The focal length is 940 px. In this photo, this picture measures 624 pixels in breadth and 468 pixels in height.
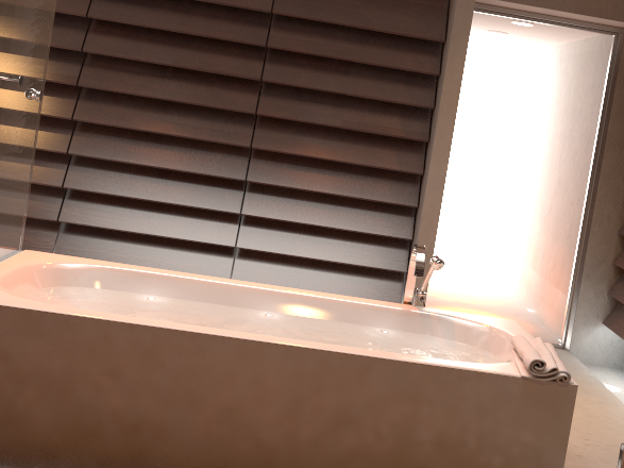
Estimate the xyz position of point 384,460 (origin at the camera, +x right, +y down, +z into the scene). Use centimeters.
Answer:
(23, 71, 301)

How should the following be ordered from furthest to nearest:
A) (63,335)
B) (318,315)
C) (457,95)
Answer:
(457,95) > (318,315) > (63,335)

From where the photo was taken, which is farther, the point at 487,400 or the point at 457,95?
the point at 457,95

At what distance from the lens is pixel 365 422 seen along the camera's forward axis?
2999 millimetres

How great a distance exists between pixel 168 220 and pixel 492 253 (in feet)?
6.38

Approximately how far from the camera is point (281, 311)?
12.3 feet

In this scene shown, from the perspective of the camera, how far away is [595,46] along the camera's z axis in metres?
5.55

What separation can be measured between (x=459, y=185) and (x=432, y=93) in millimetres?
676

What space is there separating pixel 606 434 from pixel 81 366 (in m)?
2.40

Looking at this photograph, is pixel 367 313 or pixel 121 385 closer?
pixel 121 385

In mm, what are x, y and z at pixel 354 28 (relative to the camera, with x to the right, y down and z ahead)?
(240, -1167, 5290)

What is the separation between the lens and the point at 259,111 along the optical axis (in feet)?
17.3

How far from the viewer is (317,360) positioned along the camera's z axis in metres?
2.97

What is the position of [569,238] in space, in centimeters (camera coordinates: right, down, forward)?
(158, 3, 571)

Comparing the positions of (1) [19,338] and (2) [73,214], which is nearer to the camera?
(1) [19,338]

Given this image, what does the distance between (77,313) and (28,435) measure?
15.8 inches

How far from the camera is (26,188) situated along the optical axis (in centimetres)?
375

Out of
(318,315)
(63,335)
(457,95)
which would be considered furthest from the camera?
(457,95)

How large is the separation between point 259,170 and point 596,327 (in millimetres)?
2292

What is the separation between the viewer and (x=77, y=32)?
5.25 meters

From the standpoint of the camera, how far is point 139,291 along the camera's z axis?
148 inches

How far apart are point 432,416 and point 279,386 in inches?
19.3

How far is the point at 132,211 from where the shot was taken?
539 centimetres
